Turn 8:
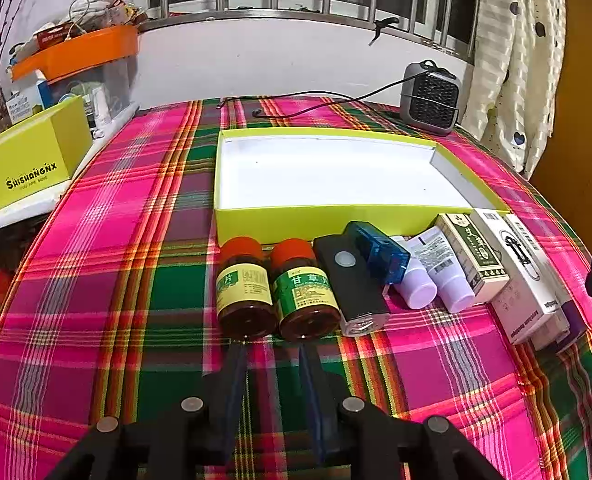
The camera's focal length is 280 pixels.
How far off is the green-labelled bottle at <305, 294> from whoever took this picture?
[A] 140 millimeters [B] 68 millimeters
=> A
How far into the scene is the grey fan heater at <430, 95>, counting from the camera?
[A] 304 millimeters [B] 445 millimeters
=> B
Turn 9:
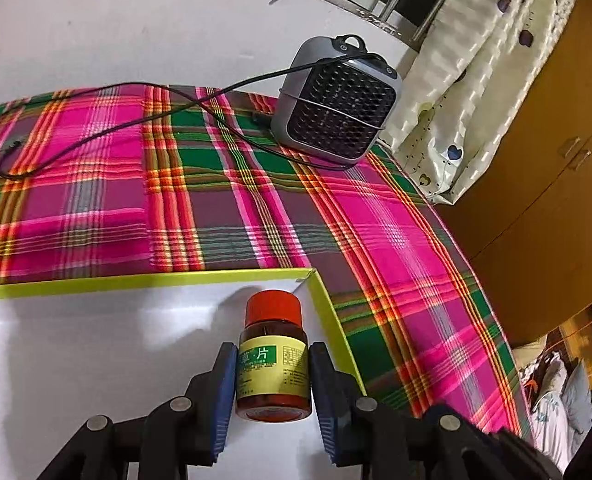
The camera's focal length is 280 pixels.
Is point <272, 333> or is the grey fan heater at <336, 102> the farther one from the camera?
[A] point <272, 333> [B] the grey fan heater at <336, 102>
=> B
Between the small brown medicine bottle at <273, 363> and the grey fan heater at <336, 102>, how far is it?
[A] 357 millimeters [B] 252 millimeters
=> B
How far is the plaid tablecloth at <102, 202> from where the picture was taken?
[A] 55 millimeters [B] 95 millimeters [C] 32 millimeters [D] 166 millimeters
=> D
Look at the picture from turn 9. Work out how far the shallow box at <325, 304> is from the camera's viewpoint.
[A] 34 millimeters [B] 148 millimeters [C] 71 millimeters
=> B
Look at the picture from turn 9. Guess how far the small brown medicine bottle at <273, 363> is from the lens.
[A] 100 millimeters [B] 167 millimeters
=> A
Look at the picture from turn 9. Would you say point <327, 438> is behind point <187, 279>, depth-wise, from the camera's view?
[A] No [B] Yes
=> A
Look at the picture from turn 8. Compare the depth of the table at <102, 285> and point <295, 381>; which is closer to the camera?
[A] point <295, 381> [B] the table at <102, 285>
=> A
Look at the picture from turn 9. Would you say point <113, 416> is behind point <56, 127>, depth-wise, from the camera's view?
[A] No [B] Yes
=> A
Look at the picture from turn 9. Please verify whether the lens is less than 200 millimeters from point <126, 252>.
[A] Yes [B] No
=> A
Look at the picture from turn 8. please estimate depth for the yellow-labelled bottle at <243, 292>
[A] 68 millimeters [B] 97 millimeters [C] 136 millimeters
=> C
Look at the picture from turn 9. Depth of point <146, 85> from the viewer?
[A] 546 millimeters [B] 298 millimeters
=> B
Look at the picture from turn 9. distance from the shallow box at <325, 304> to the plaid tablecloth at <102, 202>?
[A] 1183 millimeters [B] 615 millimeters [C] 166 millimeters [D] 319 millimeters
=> C
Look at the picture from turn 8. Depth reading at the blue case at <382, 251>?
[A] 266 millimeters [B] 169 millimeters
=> B
